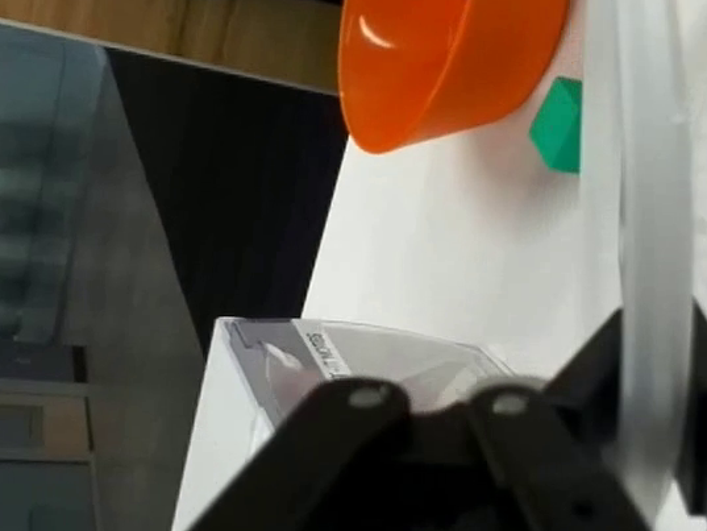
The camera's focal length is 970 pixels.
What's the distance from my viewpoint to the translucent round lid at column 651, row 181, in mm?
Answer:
That's 128 mm.
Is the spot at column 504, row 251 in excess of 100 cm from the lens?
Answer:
No
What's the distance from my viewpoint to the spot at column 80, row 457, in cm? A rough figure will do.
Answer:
Depth: 544 cm.
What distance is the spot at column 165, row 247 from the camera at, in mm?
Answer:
It's 4715 mm away.
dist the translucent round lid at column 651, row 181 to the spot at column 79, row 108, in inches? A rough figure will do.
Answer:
~221 in
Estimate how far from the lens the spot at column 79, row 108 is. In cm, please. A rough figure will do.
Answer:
The camera is 547 cm from the spot at column 79, row 108.
